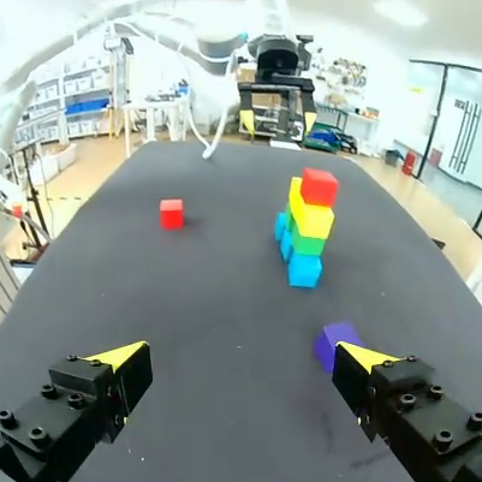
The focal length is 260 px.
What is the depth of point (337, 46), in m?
3.184
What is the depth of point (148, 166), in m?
0.527
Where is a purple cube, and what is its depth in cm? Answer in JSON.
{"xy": [335, 332], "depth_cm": 20.6}
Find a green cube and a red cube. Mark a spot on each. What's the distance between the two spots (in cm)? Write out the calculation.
Green cube: at (309, 247), depth: about 27.3 cm
Red cube: at (320, 184), depth: about 24.0 cm
Gap in the image plane: about 6.2 cm
Depth gap = 27.3 - 24.0 = 3.3 cm
Straight-line distance = sqrt(gap in the image plane^2 + depth gap^2) = sqrt(6.2^2 + 3.3^2) = 7.0 cm
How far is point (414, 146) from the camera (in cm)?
375.6
